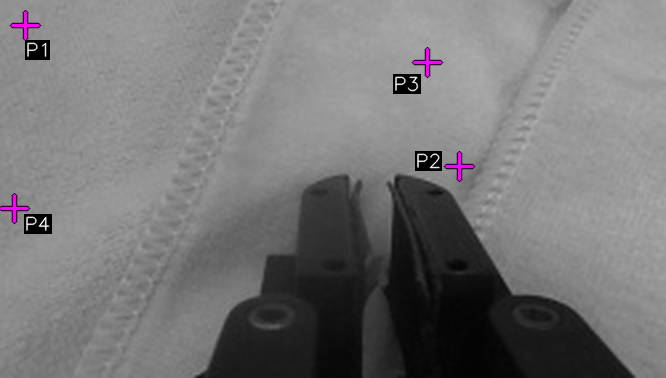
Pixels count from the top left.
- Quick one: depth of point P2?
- around 5.0 in
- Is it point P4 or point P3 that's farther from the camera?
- point P3
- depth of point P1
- around 4.0 in
